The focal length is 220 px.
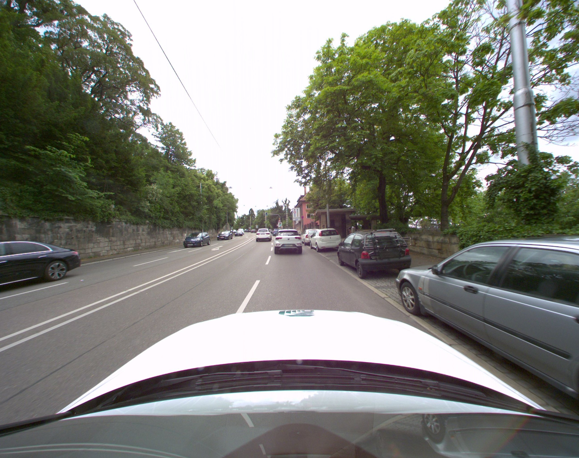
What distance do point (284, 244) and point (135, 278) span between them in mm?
7281

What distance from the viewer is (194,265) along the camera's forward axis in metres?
9.83

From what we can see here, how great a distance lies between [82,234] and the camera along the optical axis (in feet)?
41.6

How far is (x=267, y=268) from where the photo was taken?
28.8ft

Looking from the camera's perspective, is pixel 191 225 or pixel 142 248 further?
pixel 191 225

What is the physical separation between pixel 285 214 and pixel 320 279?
69.9 meters

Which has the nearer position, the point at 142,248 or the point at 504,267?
the point at 504,267

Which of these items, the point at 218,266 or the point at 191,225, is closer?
the point at 218,266

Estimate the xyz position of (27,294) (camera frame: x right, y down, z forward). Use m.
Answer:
(-7.23, 1.79, 5.88)

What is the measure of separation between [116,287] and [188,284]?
2034 mm

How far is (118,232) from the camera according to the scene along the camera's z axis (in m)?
15.6

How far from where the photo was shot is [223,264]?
9890mm

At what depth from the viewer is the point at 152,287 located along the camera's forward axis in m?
6.12

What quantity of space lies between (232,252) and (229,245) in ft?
22.1

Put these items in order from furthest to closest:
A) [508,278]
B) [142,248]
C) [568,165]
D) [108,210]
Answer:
[142,248] → [108,210] → [568,165] → [508,278]

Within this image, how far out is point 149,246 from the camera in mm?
19160

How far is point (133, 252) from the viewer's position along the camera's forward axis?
16919 mm

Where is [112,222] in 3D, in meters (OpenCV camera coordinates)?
(-12.35, -0.34, 14.81)

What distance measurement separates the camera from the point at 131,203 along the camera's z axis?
17610 mm

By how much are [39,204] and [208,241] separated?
1416 cm

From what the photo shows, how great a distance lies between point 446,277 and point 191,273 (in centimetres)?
776

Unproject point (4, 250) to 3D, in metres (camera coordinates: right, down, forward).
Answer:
(-9.52, 0.74, 7.12)

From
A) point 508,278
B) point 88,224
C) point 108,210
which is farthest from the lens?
point 108,210
